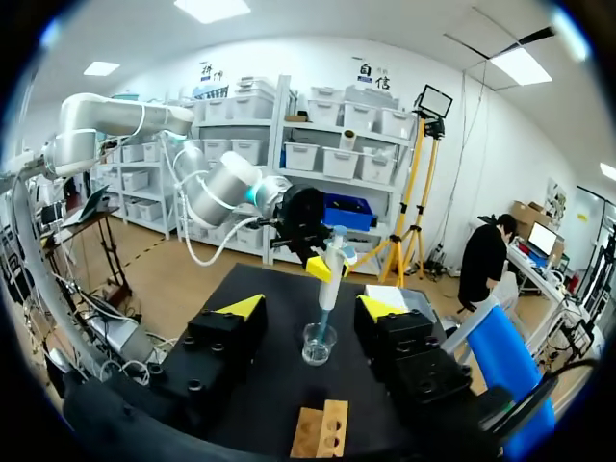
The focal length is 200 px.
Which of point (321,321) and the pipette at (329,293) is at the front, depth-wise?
pipette at (329,293)
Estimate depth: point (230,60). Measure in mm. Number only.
1765
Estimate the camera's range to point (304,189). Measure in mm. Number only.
319
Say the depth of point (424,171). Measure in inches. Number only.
77.5
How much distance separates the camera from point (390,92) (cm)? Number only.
175.2
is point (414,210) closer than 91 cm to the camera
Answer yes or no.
no
